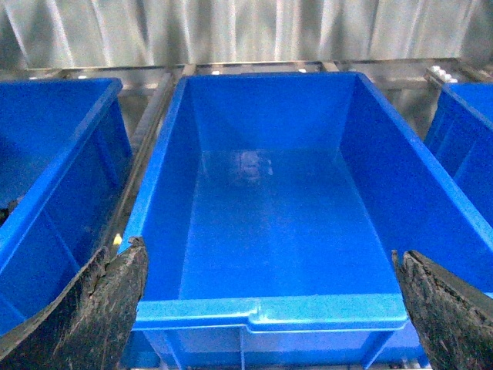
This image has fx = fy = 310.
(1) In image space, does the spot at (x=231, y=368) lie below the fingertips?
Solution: yes
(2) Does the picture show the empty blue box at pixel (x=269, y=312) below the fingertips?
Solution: yes
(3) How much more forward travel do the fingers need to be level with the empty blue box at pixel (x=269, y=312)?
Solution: 2.9 in
